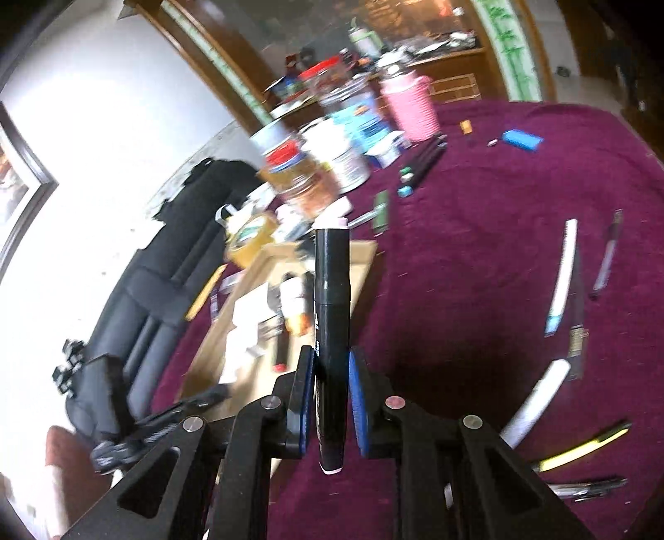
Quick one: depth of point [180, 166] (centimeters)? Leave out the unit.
127.6
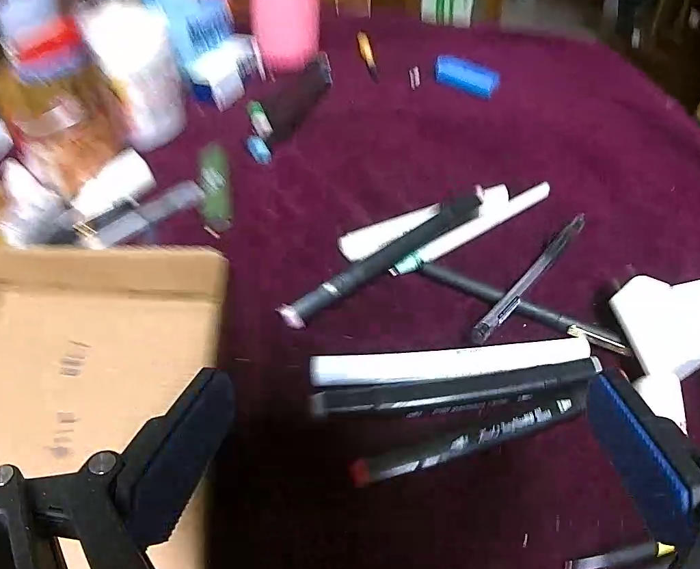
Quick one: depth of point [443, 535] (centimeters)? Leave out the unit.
15.5
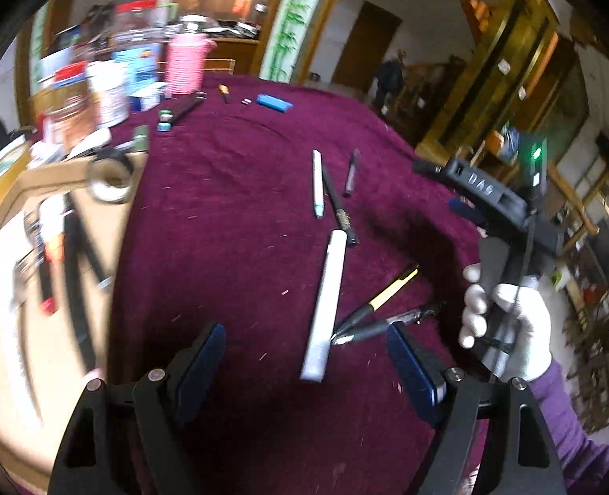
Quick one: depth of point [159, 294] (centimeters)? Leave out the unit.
15.6
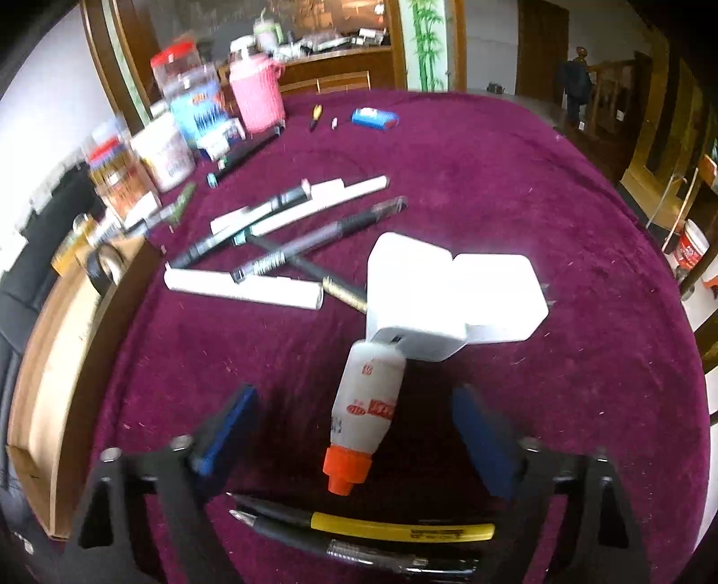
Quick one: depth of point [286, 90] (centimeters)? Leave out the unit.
82.4
